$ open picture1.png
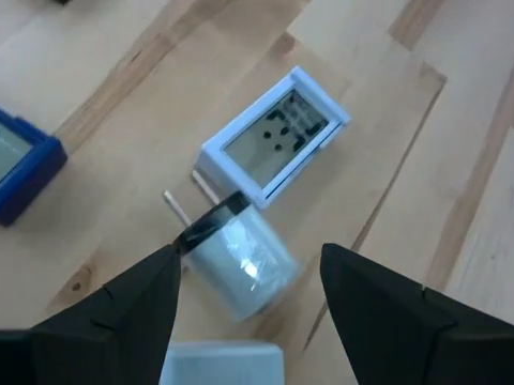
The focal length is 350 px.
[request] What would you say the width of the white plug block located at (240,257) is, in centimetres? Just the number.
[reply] 3
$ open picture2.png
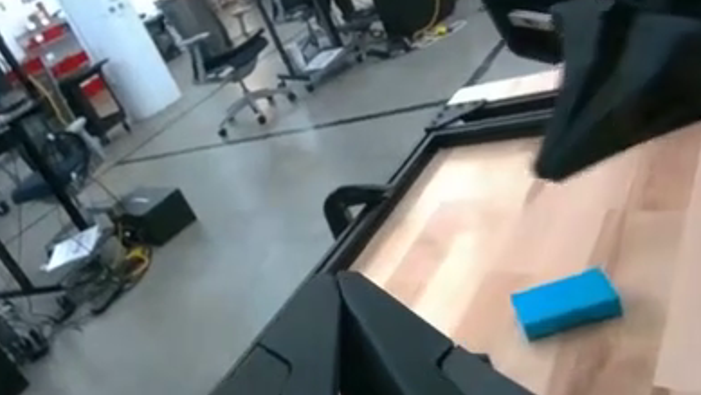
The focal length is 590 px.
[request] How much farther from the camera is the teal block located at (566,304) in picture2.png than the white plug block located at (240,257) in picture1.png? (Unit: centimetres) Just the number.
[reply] 27
